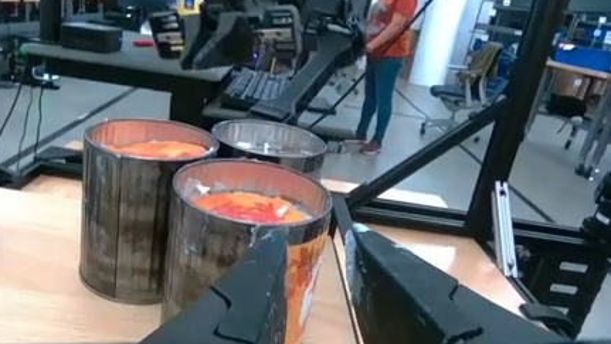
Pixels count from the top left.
| estimated depth of the point at <608, 251> (centimetres) | 80.4 |
| the point at <99, 242> camera range (centimetres) | 24.0 |
| closest between the point at <433, 98> and the point at <111, 177> | point at <111, 177> |
| depth at the point at <277, 241> (centimetres) | 9.7 |
| depth to the point at <141, 149> (centimetres) | 27.3 |
